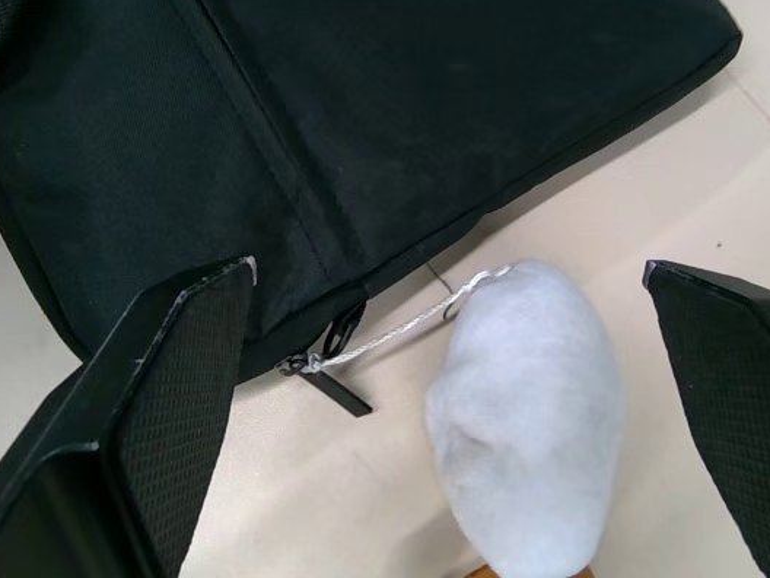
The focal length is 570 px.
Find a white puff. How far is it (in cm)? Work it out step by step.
Location: (527, 419)
Edges: (425, 418), (623, 418)
Apparent size = 623 - 425 = 198 px
Actual size: about 5.8 cm
Depth = focal length * actual size / apparent size = 570 * 5.8 / 198 = 16.7 cm
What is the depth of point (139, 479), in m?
0.061
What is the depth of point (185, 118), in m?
0.185
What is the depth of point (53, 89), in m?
0.187
